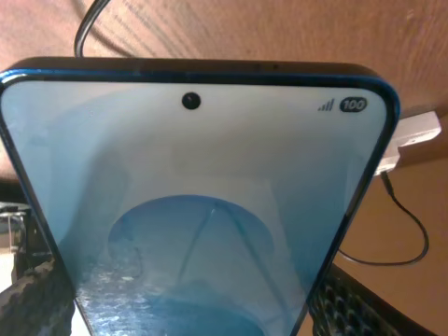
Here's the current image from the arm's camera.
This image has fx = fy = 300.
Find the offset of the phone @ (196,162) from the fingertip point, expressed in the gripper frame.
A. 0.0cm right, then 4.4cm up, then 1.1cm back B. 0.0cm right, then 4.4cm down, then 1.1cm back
A
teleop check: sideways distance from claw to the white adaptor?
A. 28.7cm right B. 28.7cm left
A
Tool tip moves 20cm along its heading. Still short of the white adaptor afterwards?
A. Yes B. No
A
